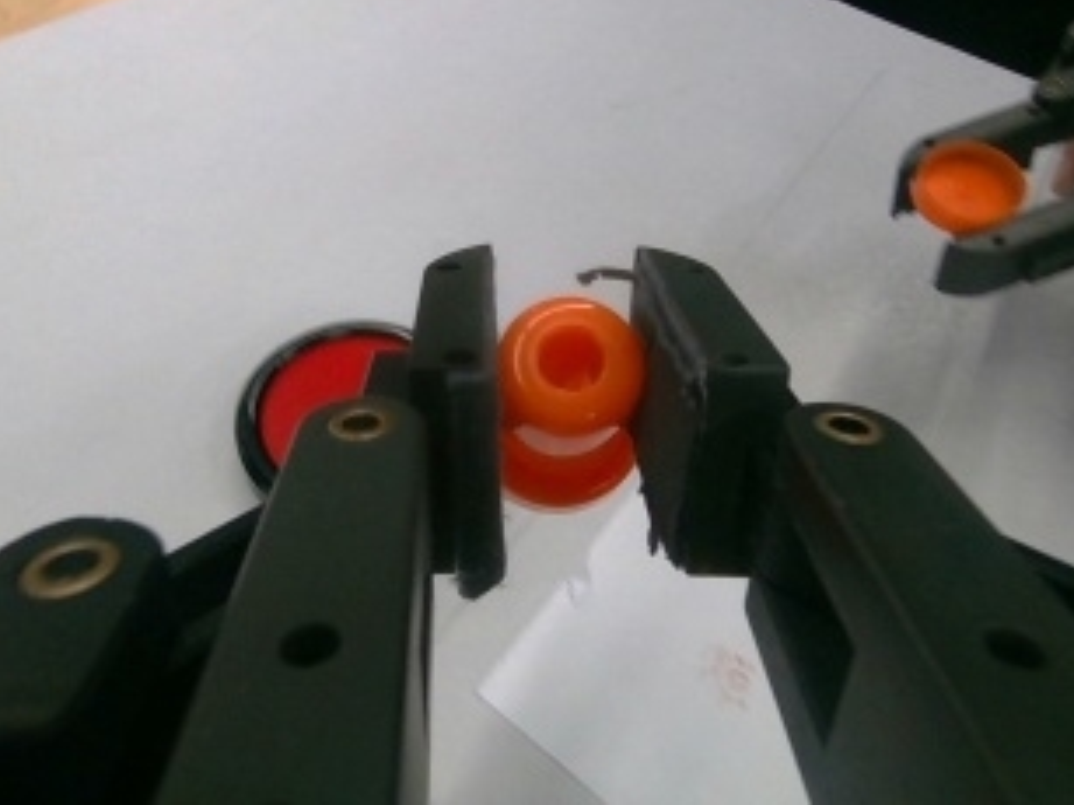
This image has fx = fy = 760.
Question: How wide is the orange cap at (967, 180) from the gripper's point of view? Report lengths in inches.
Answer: 1.0 in

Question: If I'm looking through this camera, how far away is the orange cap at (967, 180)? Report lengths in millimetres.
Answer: 204 mm

